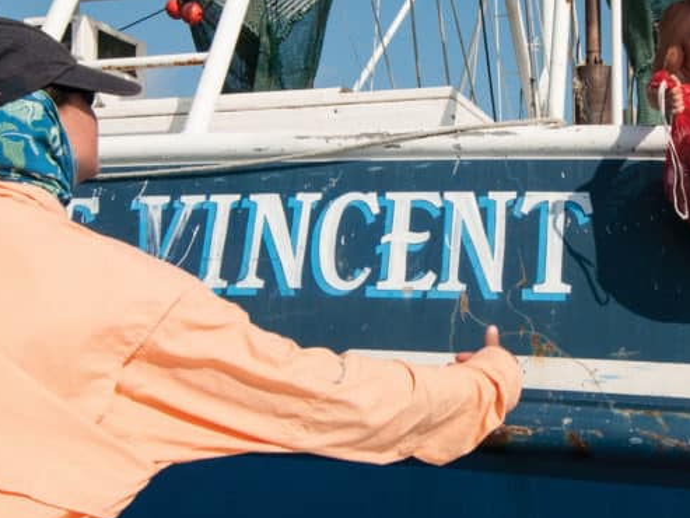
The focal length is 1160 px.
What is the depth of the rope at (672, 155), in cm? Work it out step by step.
Opposite edges: (665, 72), (684, 220)
Physical size ≈ 37.4 cm
Size in the image = sqrt((684 - 665)^2 + (220 - 72)^2) = 149 px
Depth = focal length * physical size / size in the image = 1160 * 37.4 / 149 = 291.2 cm
